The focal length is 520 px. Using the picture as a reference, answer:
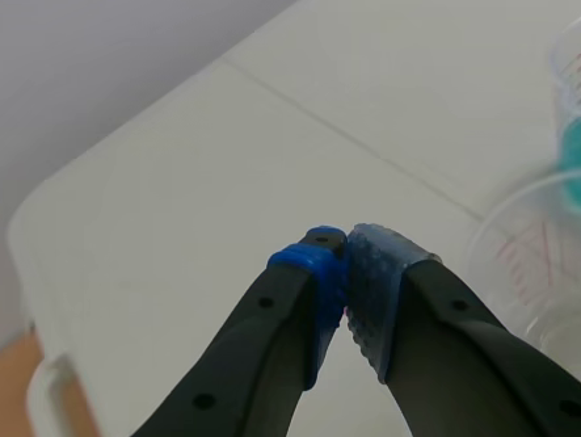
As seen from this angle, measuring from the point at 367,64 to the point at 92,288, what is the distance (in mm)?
300

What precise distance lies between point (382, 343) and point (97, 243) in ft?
1.194

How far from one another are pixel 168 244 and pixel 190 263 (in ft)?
0.106

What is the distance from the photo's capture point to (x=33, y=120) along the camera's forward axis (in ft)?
1.987

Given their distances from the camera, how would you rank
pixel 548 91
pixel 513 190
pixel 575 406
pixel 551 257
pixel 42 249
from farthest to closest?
pixel 42 249
pixel 548 91
pixel 513 190
pixel 551 257
pixel 575 406

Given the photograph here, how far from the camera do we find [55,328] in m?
0.379

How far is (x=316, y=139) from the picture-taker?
421 mm

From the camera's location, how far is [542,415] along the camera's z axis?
6.3 cm

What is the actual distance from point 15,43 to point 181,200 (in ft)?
0.988

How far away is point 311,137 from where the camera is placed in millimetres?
425

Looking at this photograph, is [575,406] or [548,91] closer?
[575,406]

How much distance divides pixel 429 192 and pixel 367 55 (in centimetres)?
18.8

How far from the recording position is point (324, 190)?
37.8 centimetres

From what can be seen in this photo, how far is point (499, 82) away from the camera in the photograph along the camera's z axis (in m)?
0.390

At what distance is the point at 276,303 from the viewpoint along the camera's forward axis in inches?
3.67

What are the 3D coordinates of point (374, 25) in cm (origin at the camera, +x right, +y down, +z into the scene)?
(8.2, -18.7, 50.3)

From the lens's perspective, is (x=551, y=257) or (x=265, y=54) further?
(x=265, y=54)

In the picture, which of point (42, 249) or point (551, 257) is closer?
point (551, 257)

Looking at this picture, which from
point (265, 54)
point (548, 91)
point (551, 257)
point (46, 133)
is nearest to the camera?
point (551, 257)

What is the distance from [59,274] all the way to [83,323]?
65 millimetres

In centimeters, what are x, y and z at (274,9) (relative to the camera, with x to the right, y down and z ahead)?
(-2.1, -28.2, 70.4)

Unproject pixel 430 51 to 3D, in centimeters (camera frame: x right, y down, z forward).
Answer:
(12.1, -14.4, 44.5)

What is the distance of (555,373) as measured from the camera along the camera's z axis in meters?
0.071
